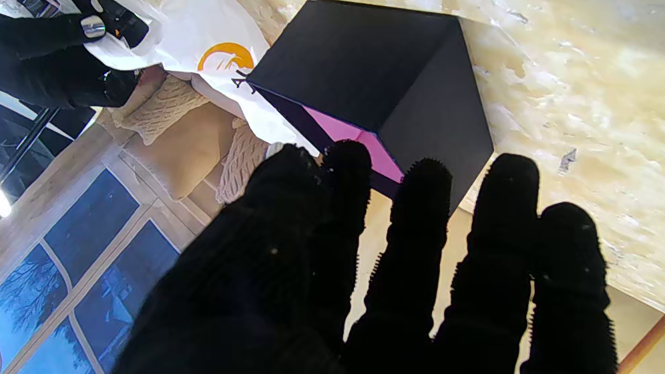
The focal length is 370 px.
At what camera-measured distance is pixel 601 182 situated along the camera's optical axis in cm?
22.4

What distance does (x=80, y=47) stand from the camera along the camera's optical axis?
0.326m

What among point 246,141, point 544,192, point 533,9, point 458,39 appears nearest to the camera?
point 533,9

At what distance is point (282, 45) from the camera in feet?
0.846

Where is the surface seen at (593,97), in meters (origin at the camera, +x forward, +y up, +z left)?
(0.171, 0.044, -0.127)

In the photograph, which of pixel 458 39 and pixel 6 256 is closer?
pixel 458 39

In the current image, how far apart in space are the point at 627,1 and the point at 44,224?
3.939ft

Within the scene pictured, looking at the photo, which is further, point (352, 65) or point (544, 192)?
point (544, 192)

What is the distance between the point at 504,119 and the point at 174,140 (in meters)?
0.788

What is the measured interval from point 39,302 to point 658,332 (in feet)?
3.647

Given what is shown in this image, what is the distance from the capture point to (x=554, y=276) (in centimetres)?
10.3

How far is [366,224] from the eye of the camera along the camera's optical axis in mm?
567

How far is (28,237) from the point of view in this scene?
0.979 m

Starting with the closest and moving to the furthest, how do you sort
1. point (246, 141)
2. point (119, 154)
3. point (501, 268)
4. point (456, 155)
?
point (501, 268) → point (456, 155) → point (246, 141) → point (119, 154)

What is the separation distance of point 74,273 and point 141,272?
0.222m

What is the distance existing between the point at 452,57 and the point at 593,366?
0.158 m

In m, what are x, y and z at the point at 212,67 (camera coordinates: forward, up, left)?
(0.352, 0.110, 0.110)

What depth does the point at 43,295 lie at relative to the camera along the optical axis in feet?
2.757

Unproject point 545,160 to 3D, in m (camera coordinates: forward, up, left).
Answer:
(0.246, 0.018, -0.149)

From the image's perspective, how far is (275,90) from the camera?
0.236m

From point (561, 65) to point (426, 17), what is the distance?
73mm

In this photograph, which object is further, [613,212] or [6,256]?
[6,256]

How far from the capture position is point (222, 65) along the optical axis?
13.94 inches
